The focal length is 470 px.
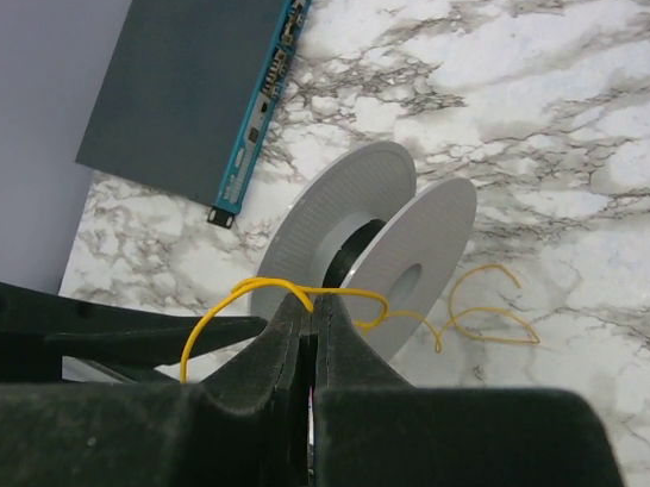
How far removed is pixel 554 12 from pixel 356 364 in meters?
0.487

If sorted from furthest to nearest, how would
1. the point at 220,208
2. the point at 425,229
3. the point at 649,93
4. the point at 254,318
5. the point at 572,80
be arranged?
1. the point at 220,208
2. the point at 572,80
3. the point at 649,93
4. the point at 425,229
5. the point at 254,318

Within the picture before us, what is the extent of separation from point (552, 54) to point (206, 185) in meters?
0.394

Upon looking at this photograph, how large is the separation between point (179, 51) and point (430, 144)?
1.209ft

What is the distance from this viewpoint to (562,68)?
0.432 metres

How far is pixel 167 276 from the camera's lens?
62.1 centimetres

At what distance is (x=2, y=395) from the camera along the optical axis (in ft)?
0.113

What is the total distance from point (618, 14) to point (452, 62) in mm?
152

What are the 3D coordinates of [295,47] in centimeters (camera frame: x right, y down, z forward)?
(-3.7, -24.7, 58.6)

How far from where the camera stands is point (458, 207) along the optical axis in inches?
13.89

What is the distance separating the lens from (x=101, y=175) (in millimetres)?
724

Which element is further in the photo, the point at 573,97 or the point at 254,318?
the point at 573,97

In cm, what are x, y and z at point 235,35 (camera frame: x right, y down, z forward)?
(-11.2, -25.9, 58.1)

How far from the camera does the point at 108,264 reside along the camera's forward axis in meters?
0.678

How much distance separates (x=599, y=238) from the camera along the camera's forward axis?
39.4cm

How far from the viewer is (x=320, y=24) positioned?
576 millimetres

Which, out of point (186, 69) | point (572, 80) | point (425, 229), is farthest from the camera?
point (186, 69)

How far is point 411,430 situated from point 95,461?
21mm

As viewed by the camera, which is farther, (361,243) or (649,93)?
(649,93)

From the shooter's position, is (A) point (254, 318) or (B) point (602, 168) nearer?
(A) point (254, 318)

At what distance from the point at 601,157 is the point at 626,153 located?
0.76 inches

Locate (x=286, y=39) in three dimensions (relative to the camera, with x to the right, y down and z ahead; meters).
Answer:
(-0.047, -0.248, 0.567)

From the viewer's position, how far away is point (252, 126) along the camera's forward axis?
0.564 meters
